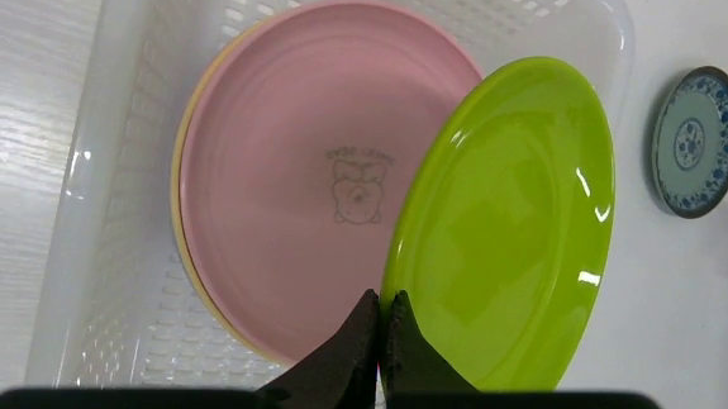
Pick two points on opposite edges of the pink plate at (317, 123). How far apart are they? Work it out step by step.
Physical size ≈ 17.4 cm
Edge pixels: (227, 320), (382, 3)
Size in the image = √((382 − 227)² + (320 − 3)²) = 353 px
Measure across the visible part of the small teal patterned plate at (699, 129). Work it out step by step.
Physical size ≈ 14.9 cm
Edge pixels: (697, 70), (697, 217)
Size in the image = 217 − 70 = 147 px
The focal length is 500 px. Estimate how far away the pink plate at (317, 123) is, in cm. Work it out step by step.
Distance from the camera = focal length × physical size / size in the image = 500 × 17.4 / 353 = 24.6 cm
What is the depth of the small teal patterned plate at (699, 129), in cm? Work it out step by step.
Distance from the camera = focal length × physical size / size in the image = 500 × 14.9 / 147 = 50.7 cm
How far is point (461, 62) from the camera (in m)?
0.29
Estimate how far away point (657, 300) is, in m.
0.53
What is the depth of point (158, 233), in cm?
27.6
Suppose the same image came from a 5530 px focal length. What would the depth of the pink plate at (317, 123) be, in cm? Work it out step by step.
Distance from the camera = focal length × physical size / size in the image = 5530 × 17.4 / 353 = 272.6 cm
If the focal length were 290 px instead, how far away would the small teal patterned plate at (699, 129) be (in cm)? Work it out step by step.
Distance from the camera = focal length × physical size / size in the image = 290 × 14.9 / 147 = 29.4 cm
